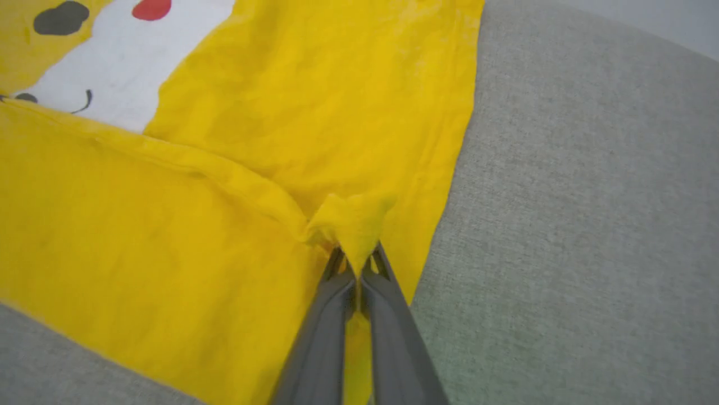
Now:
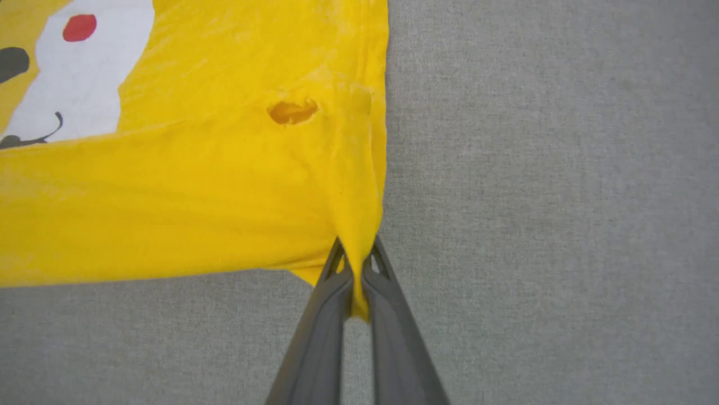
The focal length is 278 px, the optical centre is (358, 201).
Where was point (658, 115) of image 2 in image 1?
out of view
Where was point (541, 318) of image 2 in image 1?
out of view
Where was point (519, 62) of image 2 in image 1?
[626, 343]
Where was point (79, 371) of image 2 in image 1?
out of view
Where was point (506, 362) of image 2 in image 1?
out of view
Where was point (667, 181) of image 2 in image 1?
out of view
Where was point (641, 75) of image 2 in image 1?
out of view
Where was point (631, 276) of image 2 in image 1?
out of view
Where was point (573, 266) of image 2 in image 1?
out of view
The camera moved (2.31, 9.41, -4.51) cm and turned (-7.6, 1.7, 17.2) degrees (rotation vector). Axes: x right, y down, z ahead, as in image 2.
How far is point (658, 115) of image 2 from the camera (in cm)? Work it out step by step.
Match in image 1: out of view, so can't triangulate
Depth by eye: about 16.5 cm
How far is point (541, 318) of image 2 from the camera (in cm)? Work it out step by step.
Match in image 1: out of view, so can't triangulate
Depth by eye: about 14.9 cm
